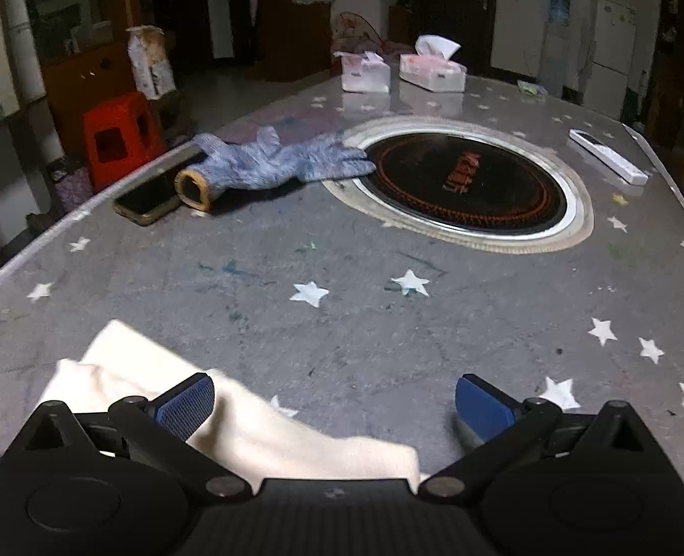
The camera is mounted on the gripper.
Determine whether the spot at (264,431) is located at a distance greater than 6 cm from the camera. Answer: Yes.
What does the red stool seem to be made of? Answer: Plastic
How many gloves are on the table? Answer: One
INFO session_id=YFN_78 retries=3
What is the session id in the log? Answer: YFN_78
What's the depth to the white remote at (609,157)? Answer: It's roughly 42.7 cm from the lens.
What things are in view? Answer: A table with a star pattern and a dark round panel, a grey glove, a cream cloth, a dark flat device, tissue packs, a white remote-like object and a red stool.
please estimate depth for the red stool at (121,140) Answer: About 156.7 cm.
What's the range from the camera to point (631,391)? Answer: Roughly 17.7 cm from the viewpoint.
